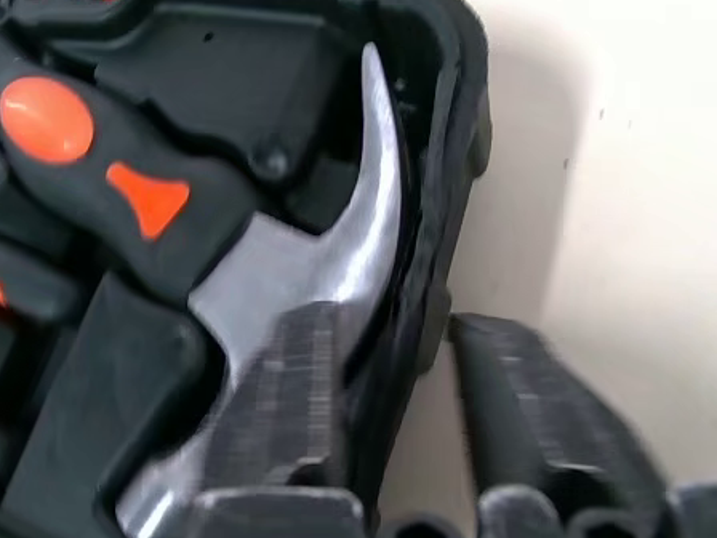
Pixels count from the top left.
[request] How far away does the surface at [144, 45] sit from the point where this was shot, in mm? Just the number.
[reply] 159
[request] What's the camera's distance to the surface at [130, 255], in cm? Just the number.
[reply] 12.8
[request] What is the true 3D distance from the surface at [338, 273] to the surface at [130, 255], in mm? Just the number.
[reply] 51
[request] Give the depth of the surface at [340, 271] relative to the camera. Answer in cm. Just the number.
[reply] 10.1
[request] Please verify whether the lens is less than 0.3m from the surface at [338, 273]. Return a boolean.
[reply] True
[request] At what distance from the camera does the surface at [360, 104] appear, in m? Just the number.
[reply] 0.123
